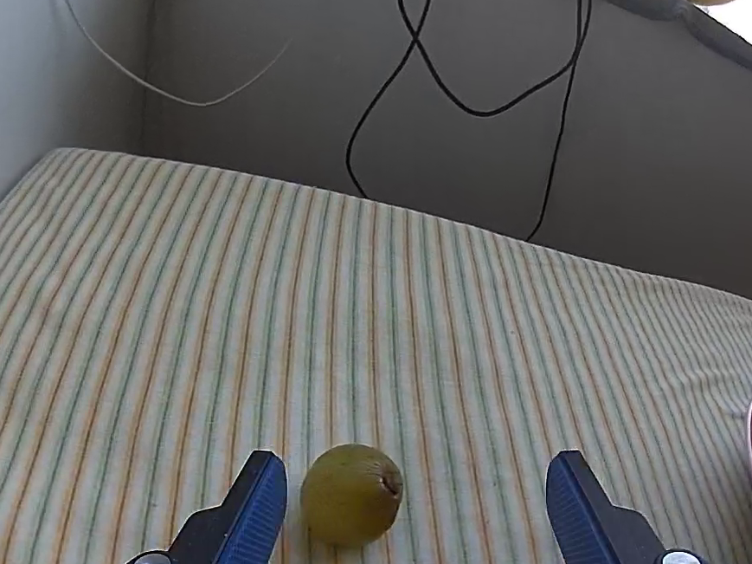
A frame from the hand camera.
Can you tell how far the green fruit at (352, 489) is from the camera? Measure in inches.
6.2
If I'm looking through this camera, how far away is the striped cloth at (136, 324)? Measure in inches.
7.9
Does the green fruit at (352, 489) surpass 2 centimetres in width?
yes
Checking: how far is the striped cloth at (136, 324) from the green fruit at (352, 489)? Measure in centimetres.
11.7
